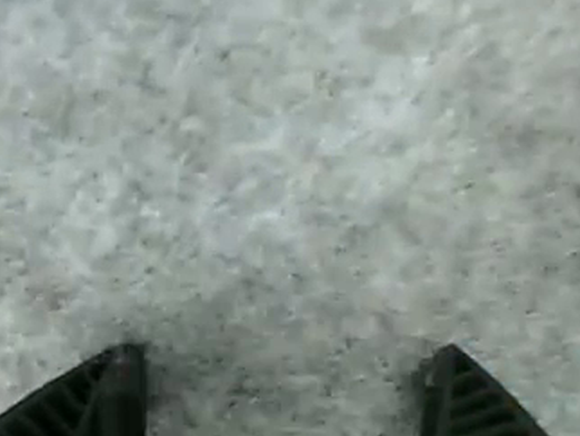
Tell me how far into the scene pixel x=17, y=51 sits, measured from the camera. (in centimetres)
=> 9.8 cm
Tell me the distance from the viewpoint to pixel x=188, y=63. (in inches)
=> 4.0 in
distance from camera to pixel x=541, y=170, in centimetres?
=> 11.7 cm
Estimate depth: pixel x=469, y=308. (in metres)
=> 0.123 m
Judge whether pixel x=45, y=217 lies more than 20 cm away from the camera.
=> No
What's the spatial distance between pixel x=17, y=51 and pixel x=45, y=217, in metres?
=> 0.022 m
